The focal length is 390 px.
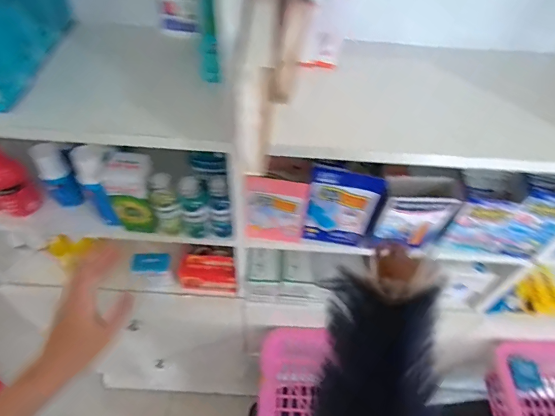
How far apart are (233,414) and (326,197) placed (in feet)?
3.237

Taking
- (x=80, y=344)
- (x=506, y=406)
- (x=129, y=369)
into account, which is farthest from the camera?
(x=129, y=369)

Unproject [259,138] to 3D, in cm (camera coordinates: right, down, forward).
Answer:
(-1.9, -7.1, 39.8)

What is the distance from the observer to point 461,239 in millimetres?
617

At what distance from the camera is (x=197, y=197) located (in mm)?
560

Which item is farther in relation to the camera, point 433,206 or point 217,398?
point 217,398

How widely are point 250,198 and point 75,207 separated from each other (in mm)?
321

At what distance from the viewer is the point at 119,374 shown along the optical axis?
1244 millimetres

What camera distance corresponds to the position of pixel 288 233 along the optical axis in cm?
61.0

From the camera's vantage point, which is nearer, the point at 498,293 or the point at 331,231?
the point at 331,231

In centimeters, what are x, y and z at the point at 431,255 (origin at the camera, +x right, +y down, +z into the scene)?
(25.8, 8.0, 64.9)

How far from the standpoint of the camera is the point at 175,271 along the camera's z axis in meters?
0.762

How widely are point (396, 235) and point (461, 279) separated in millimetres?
237

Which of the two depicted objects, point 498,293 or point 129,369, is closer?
point 498,293

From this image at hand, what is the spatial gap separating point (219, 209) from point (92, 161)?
0.192 meters

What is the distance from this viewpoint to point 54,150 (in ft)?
1.910

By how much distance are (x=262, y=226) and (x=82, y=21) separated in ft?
1.426

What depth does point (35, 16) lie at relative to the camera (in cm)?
54.8

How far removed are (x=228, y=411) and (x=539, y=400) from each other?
0.870 m

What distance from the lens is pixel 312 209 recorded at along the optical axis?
1.907 feet

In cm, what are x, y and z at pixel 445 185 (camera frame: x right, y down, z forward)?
(23.8, -3.1, 54.9)

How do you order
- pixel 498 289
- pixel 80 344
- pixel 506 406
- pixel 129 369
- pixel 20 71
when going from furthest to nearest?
pixel 129 369
pixel 506 406
pixel 498 289
pixel 20 71
pixel 80 344

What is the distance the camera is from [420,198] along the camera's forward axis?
529 mm
